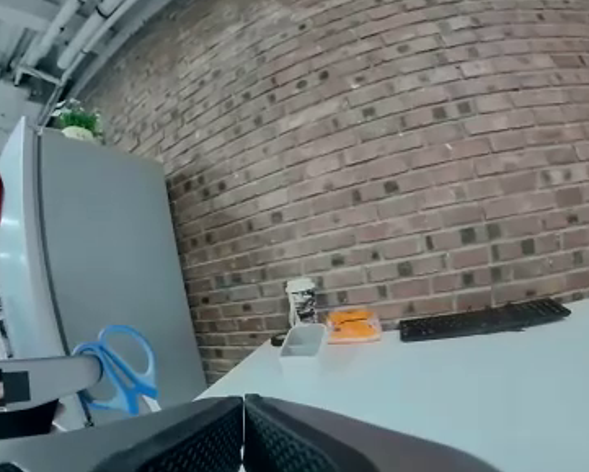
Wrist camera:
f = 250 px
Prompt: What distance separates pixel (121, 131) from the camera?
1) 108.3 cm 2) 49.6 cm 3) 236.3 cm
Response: 1

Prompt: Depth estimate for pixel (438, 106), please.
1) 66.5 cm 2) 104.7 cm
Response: 1

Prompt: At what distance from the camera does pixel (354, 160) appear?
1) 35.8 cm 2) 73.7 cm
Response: 2

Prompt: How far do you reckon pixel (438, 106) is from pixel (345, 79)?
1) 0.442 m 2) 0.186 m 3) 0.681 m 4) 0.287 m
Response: 4

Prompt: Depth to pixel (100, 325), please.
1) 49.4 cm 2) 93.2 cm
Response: 1

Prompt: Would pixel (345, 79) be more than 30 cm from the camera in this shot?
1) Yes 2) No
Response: 1

